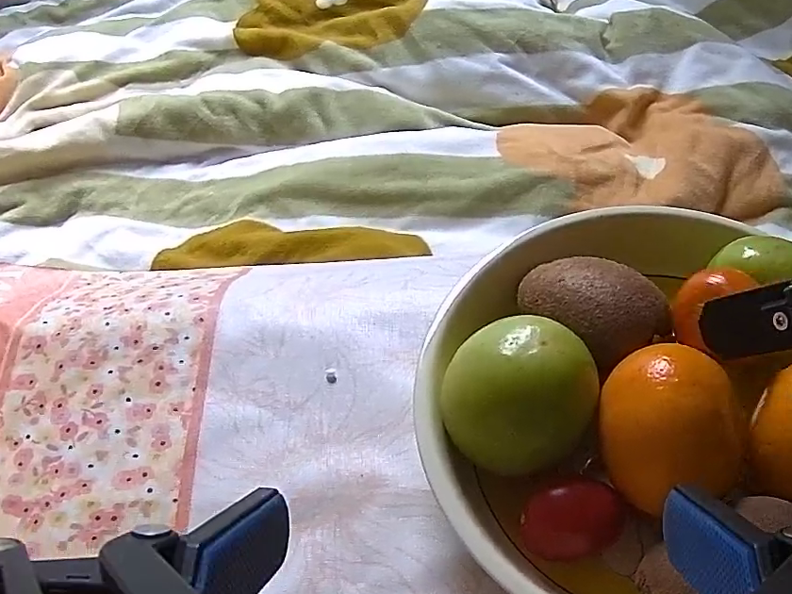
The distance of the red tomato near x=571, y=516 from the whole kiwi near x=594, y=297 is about 83mm.
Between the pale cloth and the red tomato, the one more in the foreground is the red tomato.
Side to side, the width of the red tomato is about 36mm.
